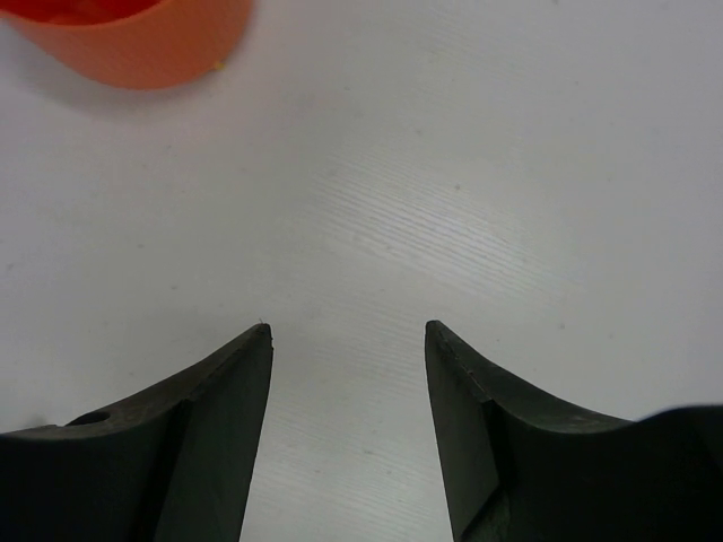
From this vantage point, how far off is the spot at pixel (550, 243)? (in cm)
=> About 31.5 centimetres
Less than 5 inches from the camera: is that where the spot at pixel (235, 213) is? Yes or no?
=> No
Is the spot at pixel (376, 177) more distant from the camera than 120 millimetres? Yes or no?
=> Yes
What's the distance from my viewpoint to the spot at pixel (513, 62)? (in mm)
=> About 313 millimetres
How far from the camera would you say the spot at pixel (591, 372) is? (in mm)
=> About 318 millimetres
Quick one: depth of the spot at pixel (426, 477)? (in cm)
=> About 30.9 centimetres
